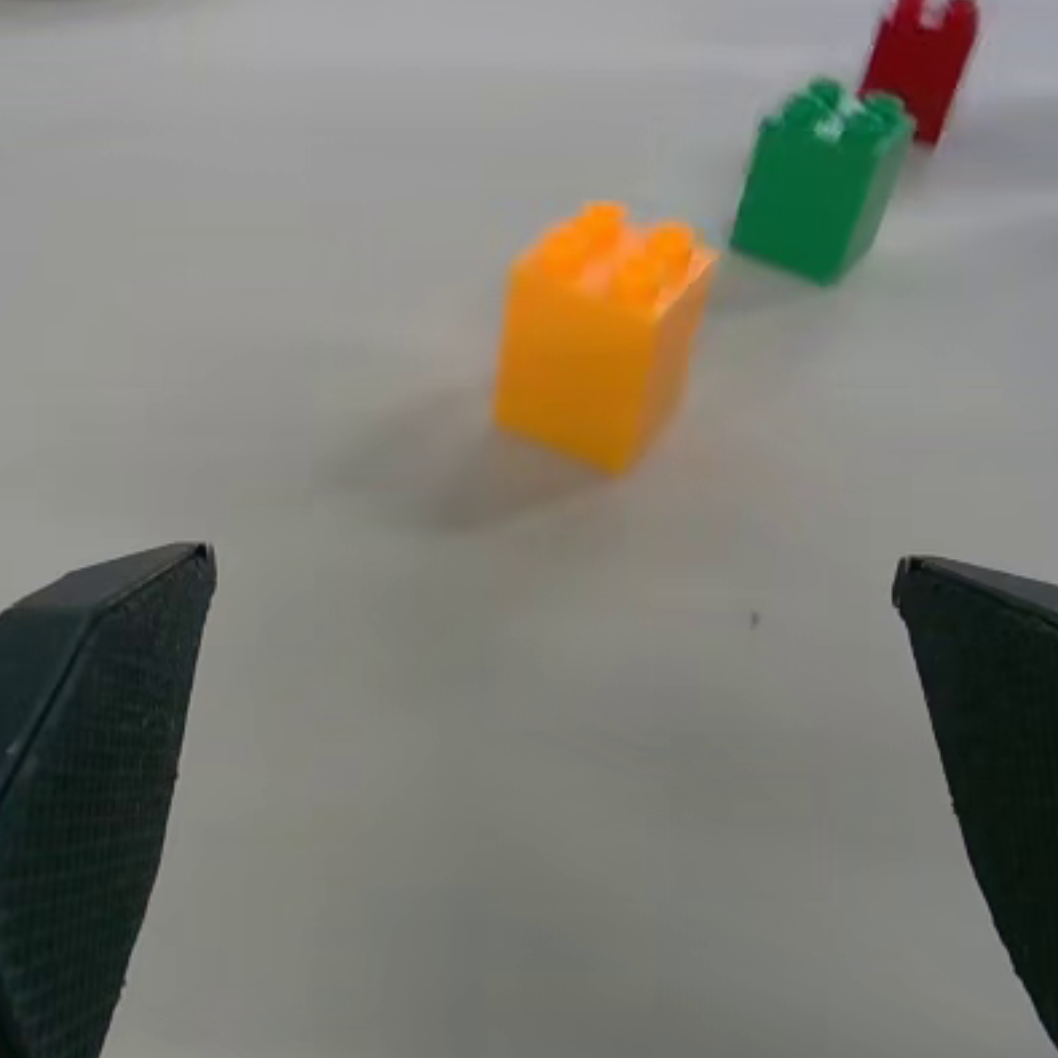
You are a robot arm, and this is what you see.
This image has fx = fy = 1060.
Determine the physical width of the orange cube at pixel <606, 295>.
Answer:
Approx. 1.5 inches
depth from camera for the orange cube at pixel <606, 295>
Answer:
Approx. 8.0 inches
